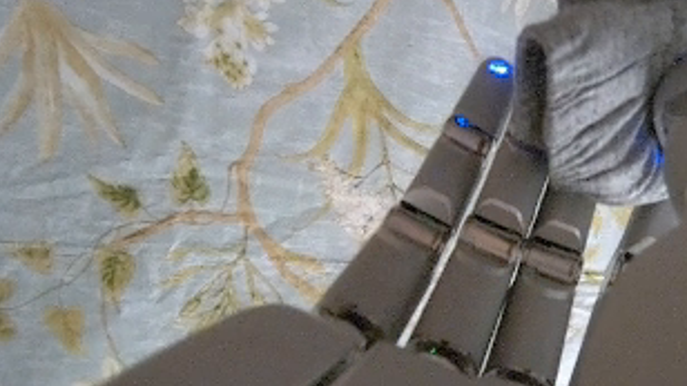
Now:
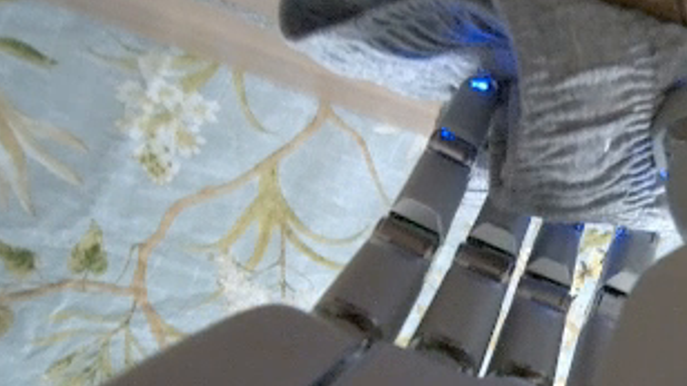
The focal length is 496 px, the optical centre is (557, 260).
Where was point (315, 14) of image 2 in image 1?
out of view
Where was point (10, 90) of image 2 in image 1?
[63, 3]
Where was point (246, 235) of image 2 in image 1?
[342, 135]
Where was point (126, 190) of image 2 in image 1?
[208, 102]
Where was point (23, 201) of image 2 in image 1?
[111, 133]
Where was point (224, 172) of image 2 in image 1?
[304, 64]
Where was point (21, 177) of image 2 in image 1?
[101, 105]
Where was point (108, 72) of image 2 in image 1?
out of view
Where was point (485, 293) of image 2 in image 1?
moved
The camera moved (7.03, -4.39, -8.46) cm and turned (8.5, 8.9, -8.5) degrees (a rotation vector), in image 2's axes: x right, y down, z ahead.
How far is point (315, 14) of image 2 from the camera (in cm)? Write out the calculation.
Same point in image 1: out of view, so can't triangulate
Depth: about 14.8 cm
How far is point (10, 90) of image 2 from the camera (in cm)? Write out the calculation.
Same point in image 1: (63, 3)
Lens distortion: small, but non-square pixels can throw off triangulation
Depth: about 40.4 cm
